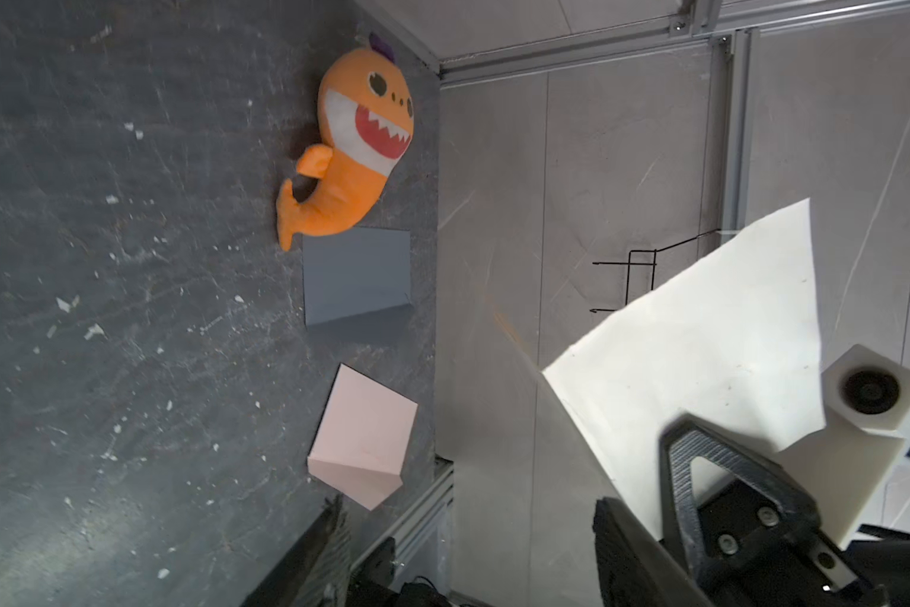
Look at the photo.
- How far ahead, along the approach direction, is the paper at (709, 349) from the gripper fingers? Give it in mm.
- Estimated 61 millimeters.
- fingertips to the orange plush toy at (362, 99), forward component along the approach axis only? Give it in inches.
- 15.9 inches ahead.
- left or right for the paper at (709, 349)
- My answer: right.
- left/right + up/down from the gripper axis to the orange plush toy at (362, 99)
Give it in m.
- The gripper should go 0.117 meters to the left and 0.077 meters up.
